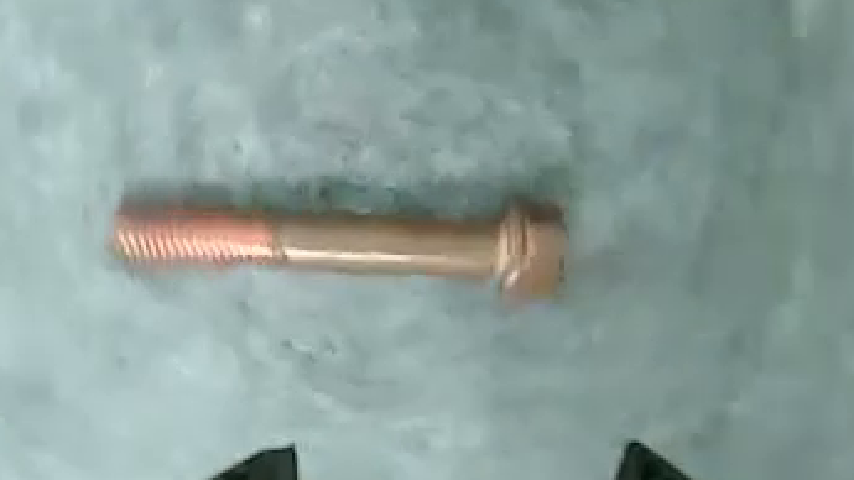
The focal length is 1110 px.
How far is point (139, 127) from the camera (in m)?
0.185
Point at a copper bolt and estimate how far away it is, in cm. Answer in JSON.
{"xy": [511, 251], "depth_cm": 19.2}
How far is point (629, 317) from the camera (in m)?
0.201
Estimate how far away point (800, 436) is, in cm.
21.1
